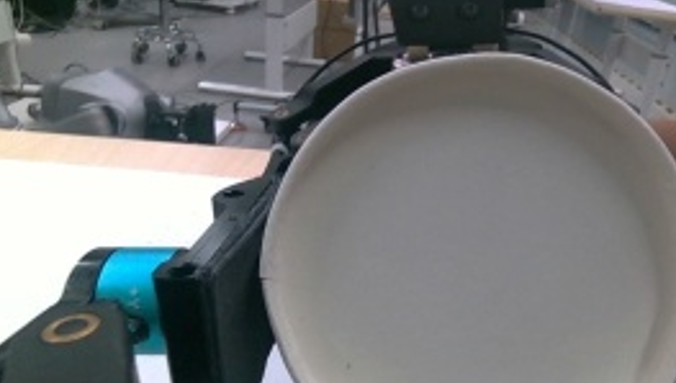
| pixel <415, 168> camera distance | 9 cm |
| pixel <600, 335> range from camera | 8 cm |
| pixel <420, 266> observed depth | 8 cm |
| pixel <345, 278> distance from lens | 9 cm |
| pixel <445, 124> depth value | 8 cm |
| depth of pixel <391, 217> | 9 cm |
